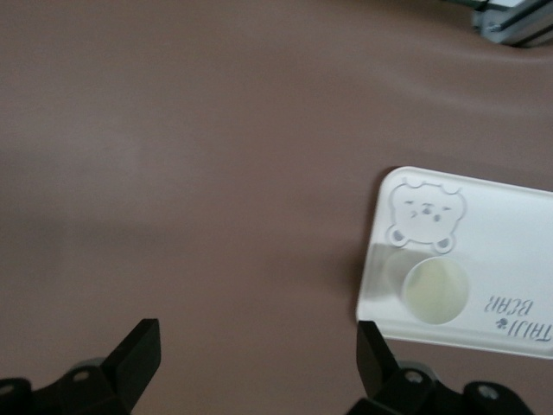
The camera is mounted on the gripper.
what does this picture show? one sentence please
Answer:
a white tray with a cartoon bear on it and a small round cup-like object on top sits on a brown surface, with two black gripper fingers at the bottom edge.
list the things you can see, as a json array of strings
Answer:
["white tray with a bear drawing", "small round cup-like object", "brown surface", "black gripper fingers", "metal part in the top right corner"]
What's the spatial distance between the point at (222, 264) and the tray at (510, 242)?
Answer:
It's about 38.0cm.
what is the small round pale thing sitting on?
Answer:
on the white tray
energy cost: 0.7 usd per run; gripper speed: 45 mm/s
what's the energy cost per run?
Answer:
the energy cost is 0.7 usd per run.
